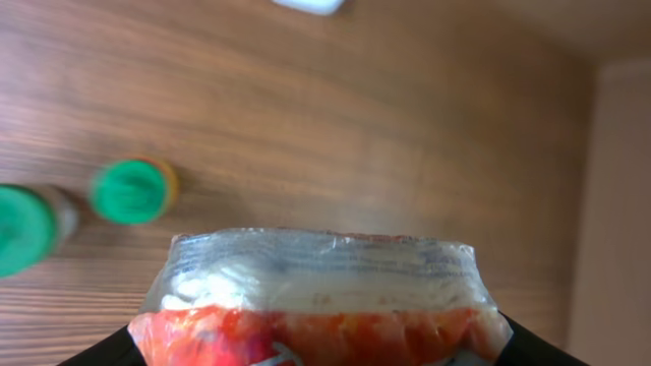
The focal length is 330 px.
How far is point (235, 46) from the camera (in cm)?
38.0
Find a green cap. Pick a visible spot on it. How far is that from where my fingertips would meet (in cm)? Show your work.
Where the fingertips would meet: at (323, 300), depth ≈ 9.5 cm
Green cap: at (27, 220), depth ≈ 23.2 cm
Forward = object depth - fingertip depth = 23.2 - 9.5 = 13.7 cm
Right of the fingertips ≈ -21.1 cm
Down from the fingertips ≈ -0.8 cm
Straight-line distance = sqrt(forward^2 + right^2 + down^2) = sqrt(13.7^2 + (-21.1)^2 + (-0.8)^2) = 25.2 cm
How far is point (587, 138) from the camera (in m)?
0.723
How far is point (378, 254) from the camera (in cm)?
7.6
